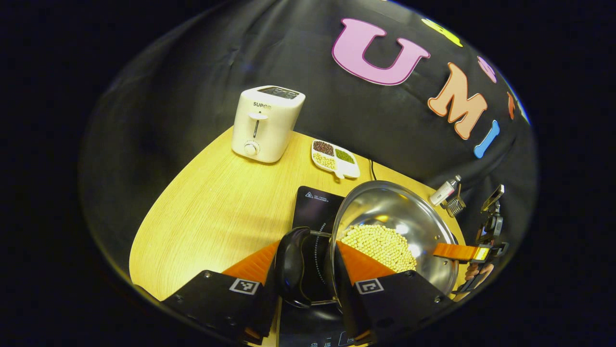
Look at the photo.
the spot at <407, 219> camera distance (cm)	22.1
lens-to-spot at <417, 155> distance (cm)	51.9
distance between the spot at <277, 190> and the spot at <417, 155> (cm)	58.1
Distance (the spot at <226, 195>, the spot at <364, 177>) (cm)	38.1
camera depth of the spot at <226, 195> (cm)	23.3
